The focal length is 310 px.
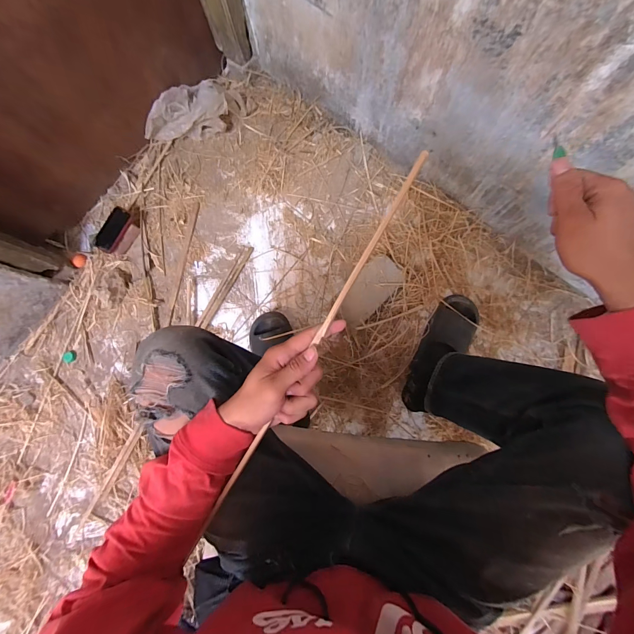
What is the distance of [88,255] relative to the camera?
929 mm

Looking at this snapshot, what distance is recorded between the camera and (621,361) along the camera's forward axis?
0.974 feet

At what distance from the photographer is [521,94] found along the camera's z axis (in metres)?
0.554

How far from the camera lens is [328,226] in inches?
36.10

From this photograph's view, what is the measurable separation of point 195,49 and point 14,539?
4.883ft

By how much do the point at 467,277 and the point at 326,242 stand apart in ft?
1.359

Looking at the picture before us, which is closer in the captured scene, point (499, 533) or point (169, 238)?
point (499, 533)

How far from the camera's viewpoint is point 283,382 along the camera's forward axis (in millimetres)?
328

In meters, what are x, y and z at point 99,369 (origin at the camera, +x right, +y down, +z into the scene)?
(-0.634, 0.154, 0.896)

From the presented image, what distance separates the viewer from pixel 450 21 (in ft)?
1.769

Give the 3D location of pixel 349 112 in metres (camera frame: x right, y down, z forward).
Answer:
(0.093, -0.591, 0.887)

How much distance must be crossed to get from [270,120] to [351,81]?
29.8 centimetres

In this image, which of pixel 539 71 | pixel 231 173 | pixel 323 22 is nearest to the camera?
pixel 539 71

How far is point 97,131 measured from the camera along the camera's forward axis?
2.729 ft

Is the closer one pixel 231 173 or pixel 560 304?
pixel 560 304

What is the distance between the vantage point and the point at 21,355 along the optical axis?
2.990 ft

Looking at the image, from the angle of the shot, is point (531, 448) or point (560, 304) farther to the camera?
point (560, 304)

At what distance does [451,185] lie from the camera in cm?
85.1

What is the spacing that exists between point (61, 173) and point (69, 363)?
529 millimetres

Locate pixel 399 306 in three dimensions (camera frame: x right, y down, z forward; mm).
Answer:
(224, -28, 838)

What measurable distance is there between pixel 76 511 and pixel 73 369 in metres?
0.392

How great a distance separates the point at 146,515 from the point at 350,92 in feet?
3.266

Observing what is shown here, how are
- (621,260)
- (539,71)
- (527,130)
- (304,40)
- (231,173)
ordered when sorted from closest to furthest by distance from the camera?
(621,260) < (539,71) < (527,130) < (304,40) < (231,173)
